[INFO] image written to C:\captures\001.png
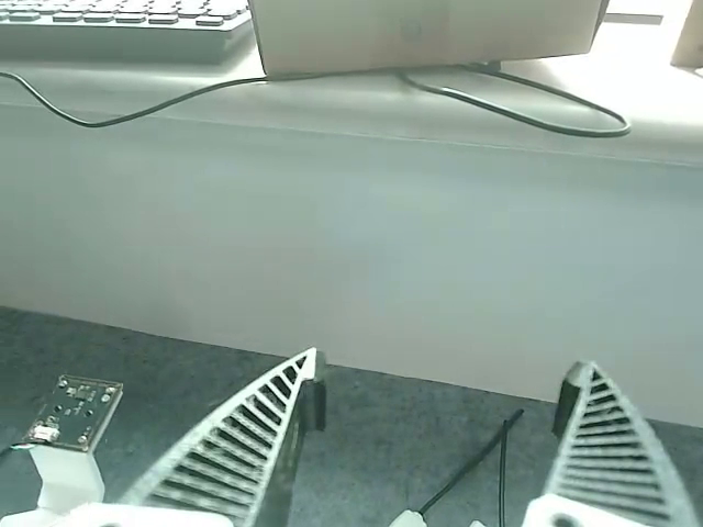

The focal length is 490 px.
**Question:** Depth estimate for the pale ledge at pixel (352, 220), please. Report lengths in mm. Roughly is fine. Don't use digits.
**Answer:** three hundred fifty-three millimetres

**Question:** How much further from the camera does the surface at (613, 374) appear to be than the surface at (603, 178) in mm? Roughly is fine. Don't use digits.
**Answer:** one hundred millimetres

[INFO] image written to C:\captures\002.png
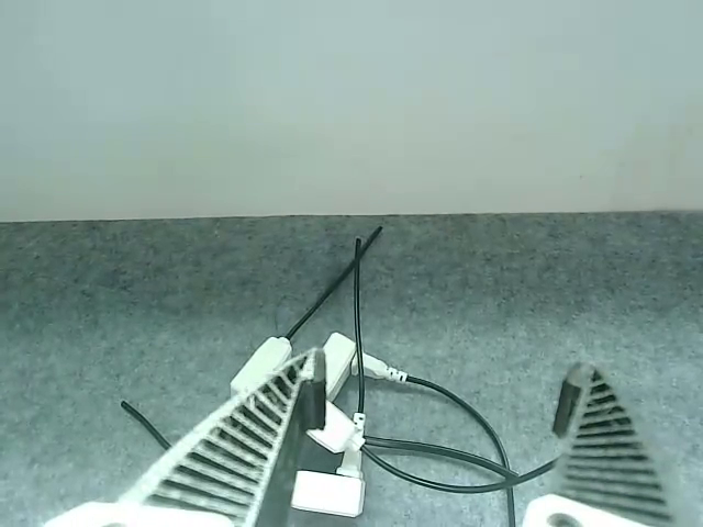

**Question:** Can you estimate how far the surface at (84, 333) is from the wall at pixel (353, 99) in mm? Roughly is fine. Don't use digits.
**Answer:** two hundred sixty-seven millimetres

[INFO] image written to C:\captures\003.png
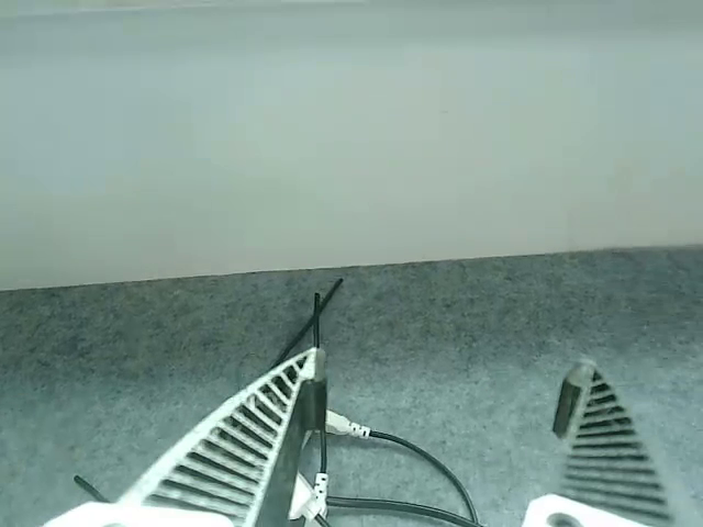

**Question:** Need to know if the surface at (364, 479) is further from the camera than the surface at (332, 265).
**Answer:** no

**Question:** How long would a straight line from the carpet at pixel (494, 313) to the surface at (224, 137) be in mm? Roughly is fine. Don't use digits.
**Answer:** two hundred fifty-one millimetres

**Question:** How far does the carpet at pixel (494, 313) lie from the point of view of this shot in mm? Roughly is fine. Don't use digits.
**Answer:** four hundred twelve millimetres

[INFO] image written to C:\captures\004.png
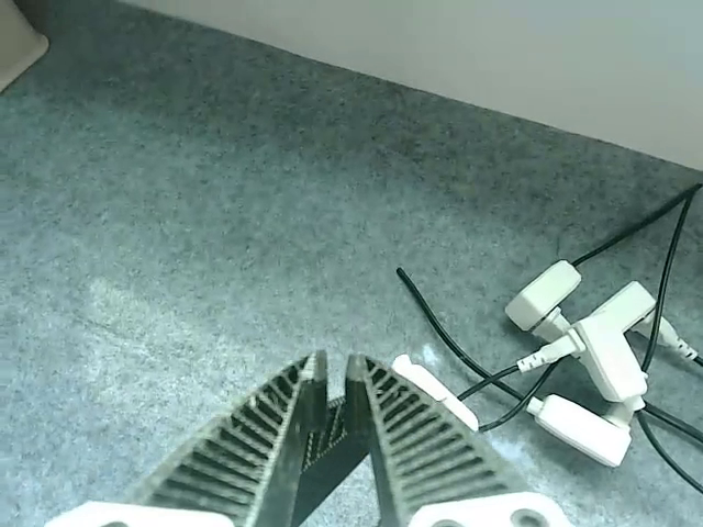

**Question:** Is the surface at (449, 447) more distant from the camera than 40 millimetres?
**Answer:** yes

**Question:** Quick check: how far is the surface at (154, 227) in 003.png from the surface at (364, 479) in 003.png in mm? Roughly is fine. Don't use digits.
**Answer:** two hundred forty-seven millimetres

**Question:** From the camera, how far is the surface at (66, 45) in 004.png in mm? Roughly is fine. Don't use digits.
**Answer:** four hundred seventy-six millimetres

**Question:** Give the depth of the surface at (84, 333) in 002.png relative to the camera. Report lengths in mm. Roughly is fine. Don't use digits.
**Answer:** three hundred seventy-nine millimetres

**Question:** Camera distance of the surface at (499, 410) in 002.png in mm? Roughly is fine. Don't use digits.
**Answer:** three hundred forty-three millimetres

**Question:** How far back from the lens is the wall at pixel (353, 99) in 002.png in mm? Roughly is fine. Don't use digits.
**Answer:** three hundred thirty-nine millimetres

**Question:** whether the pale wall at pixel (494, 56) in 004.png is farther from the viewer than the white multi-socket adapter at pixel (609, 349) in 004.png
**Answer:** yes

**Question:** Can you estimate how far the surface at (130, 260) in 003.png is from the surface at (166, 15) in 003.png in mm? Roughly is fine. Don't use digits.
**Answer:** two hundred twenty-one millimetres

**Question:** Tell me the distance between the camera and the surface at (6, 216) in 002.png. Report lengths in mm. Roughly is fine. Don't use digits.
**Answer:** four hundred forty millimetres

